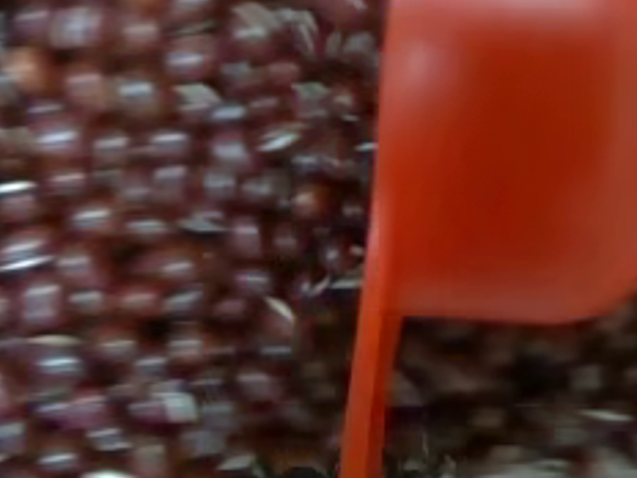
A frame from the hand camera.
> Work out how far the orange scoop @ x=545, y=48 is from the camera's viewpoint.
About 85 mm.
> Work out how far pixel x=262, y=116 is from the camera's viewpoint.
About 115 mm.
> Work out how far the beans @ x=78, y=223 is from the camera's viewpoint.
About 116 mm.
